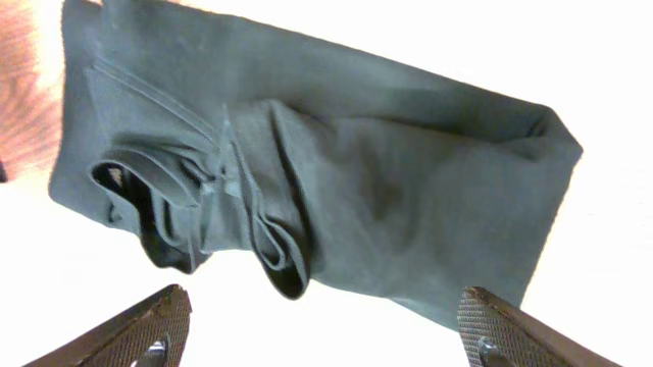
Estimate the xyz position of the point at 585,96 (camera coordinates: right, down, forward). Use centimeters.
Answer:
(14.3, -4.7, 17.9)

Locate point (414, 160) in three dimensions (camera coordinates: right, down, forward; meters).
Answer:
(0.049, -0.012, 0.178)

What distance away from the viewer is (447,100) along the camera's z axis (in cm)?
20.0

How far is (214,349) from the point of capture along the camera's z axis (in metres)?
0.353

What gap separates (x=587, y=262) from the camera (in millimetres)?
202

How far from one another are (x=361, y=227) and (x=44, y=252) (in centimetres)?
43.8

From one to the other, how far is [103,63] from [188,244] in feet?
0.466

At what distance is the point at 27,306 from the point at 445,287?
0.572m

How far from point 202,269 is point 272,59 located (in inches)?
8.28

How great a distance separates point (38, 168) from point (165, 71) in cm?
26.9

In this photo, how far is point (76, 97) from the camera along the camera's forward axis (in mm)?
305

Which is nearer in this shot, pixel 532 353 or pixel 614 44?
pixel 532 353

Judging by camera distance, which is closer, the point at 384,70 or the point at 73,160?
the point at 384,70

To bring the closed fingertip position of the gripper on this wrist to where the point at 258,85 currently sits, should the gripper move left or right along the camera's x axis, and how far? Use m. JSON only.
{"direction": "left", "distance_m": 0.046}

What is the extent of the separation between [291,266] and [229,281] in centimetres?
14.3

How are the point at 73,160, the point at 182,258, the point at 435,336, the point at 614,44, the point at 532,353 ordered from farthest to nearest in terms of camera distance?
the point at 73,160, the point at 182,258, the point at 435,336, the point at 614,44, the point at 532,353

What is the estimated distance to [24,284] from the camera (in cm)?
44.7

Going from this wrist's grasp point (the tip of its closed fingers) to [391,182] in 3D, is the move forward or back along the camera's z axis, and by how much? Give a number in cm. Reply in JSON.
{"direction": "forward", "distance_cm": 8.3}

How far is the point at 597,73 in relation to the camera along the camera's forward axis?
174 mm

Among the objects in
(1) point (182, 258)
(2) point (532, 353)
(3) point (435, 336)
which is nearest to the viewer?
(2) point (532, 353)

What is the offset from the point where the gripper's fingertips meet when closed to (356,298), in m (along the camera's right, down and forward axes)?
(0.027, 0.060, 0.175)

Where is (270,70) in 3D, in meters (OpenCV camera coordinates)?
(-0.037, -0.079, 0.235)

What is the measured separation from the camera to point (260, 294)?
12.00 inches

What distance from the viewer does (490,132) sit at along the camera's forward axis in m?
0.197

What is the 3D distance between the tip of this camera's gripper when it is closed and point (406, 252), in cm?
9.7

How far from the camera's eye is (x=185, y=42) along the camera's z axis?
0.215 m

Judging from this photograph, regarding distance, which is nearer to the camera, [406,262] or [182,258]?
[406,262]
